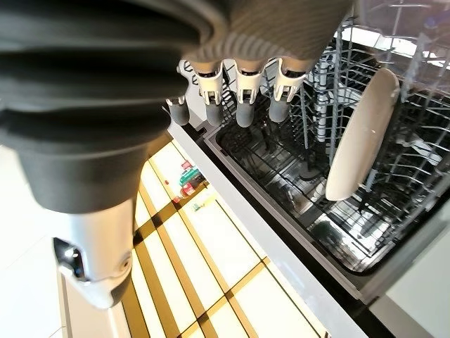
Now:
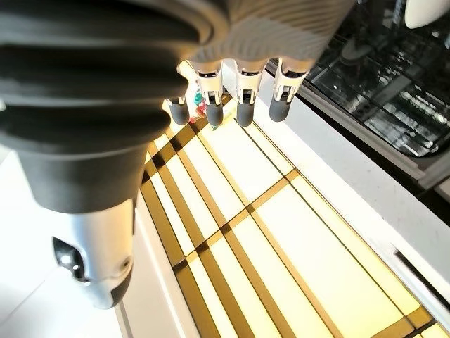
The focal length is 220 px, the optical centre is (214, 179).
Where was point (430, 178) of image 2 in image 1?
[366, 296]
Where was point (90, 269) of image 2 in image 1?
on the gripper
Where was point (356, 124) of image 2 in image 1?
[309, 246]
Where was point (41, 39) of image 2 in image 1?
on the gripper
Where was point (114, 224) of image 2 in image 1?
on the gripper
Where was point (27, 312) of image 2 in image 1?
out of view
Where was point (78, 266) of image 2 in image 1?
on the gripper
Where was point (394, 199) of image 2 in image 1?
[339, 322]
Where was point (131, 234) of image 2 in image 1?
on the gripper
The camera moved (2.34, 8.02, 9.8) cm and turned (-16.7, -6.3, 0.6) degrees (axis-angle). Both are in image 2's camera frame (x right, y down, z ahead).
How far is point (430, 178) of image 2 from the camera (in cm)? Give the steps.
Match in image 1: (366, 296)
Lens distortion: small
Corrected for the turn = (366, 296) rotated by (16.7, 6.3, -0.6) degrees = (387, 227)
Disparity in y = 227 − 178 = 49 px
Pixels from centre = 227 − 179 = 48 px
Depth = (focal length × move down − pixels from centre × move ahead) / disparity = (220 × 8.02 − 48 × 9.8) / 49 = (1764.4 − 470.4) / 49 = 1294 / 49 = 26.4 cm
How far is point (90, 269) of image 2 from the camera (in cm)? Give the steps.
Match in image 1: it moves with the camera, so can't triangulate
Depth ≈ 6.9 cm
